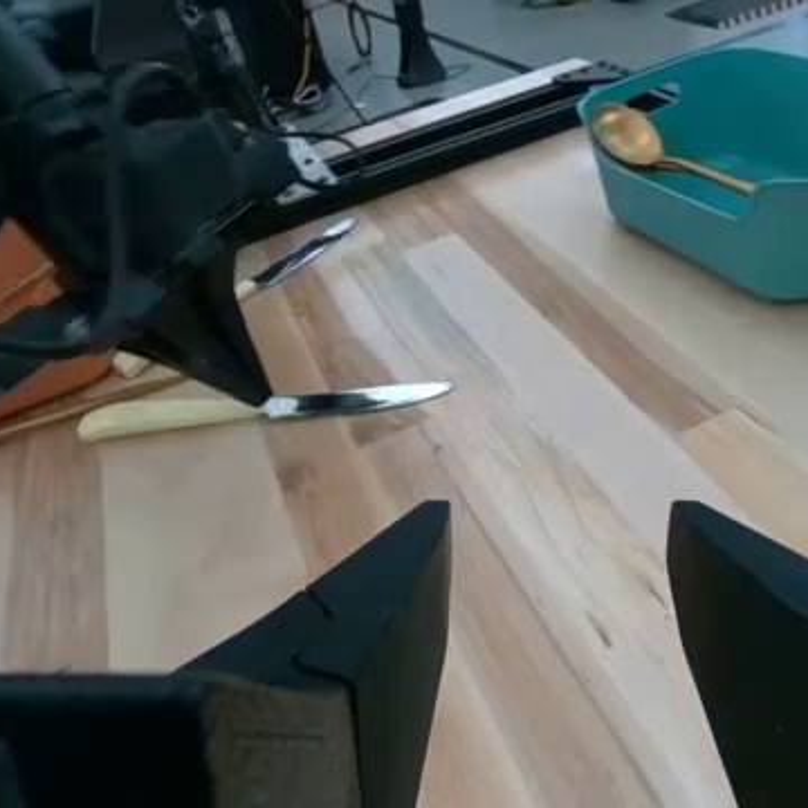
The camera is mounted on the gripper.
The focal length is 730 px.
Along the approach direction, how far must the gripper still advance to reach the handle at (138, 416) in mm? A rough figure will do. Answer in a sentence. For the fingertips to be even with the handle at (138, 416), the arm must advance 297 mm.
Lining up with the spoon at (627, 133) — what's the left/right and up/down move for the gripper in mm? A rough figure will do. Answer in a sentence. In its own frame, the gripper should go toward the spoon at (627, 133) by 73 mm right and 54 mm up.
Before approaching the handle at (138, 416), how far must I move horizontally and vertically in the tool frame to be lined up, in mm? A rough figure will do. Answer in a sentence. Aligning the claw with the handle at (138, 416) in the end effector's frame takes 222 mm left and 100 mm down.
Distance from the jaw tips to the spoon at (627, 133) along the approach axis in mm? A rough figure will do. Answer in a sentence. The remaining forward travel before the fingers are even with the spoon at (627, 133) is 410 mm.
